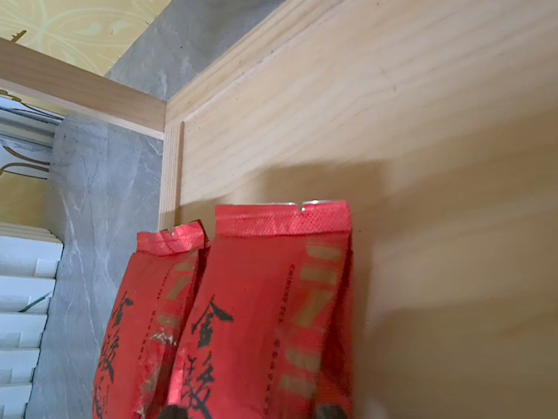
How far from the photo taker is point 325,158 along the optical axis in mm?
137

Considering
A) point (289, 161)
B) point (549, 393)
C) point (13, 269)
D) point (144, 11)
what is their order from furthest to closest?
point (13, 269), point (144, 11), point (289, 161), point (549, 393)

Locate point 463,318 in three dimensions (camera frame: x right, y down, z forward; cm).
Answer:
(4.2, 2.3, 9.8)

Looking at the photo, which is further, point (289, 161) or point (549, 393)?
point (289, 161)

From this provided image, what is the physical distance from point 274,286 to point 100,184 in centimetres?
29.6

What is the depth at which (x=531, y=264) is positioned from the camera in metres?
0.091

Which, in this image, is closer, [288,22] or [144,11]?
[288,22]

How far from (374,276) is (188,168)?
119 millimetres

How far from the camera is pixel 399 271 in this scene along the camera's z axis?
112 mm

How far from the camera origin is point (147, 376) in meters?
0.144

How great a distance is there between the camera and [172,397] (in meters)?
0.124

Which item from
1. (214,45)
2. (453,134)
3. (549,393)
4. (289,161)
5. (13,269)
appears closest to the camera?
(549,393)

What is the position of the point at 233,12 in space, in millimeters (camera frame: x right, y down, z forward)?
(-28, -112, 239)

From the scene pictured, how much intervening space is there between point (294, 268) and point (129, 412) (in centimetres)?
8.5

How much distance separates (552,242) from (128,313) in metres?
0.147

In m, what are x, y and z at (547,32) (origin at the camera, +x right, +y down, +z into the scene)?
(0.060, -0.038, 0.096)

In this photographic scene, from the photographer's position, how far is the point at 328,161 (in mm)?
136

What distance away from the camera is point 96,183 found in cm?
36.6

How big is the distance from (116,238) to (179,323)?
19.2 cm

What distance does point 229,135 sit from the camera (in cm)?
18.0

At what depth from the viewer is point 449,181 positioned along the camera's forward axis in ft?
0.349

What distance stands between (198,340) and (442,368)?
2.66 inches

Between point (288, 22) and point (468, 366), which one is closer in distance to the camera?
point (468, 366)
